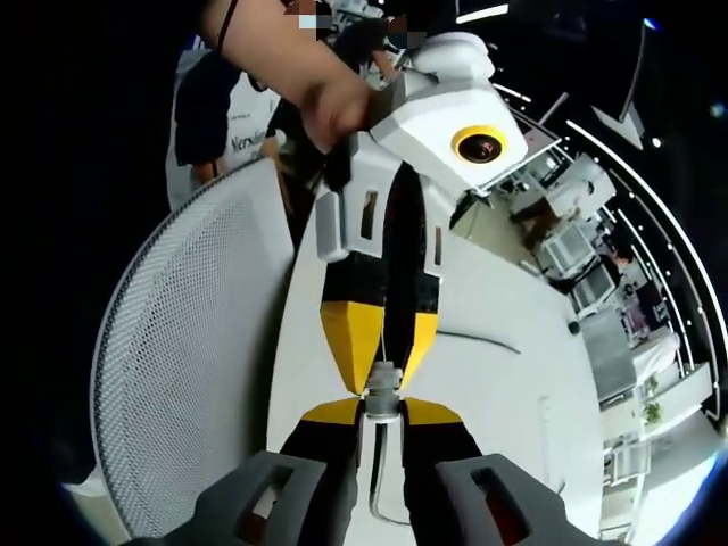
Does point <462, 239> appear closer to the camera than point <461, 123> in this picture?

No

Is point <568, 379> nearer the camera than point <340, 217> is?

No

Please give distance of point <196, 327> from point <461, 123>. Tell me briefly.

The direct distance between point <196, 327> and point <461, 123> works out to 24.7 cm.

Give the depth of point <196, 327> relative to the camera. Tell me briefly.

Seen from the camera, point <196, 327> lies at a depth of 17.5 cm.

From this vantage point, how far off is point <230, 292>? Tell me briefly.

Point <230, 292> sits 22.5 cm from the camera.

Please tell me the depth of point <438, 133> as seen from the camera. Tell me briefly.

The distance between the lens and point <438, 133> is 9.0 cm.

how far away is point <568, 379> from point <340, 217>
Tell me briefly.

Measured in 3D, the distance from point <340, 217> to point <568, 379> is 84.3 cm.

